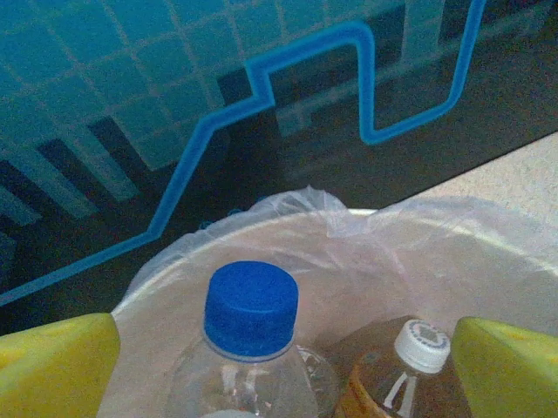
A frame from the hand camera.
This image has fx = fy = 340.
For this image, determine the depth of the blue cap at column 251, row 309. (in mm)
roughly 105 mm

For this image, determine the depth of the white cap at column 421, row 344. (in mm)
roughly 211 mm

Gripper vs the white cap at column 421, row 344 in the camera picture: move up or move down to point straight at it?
down

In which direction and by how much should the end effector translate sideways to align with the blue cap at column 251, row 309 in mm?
left 10 mm

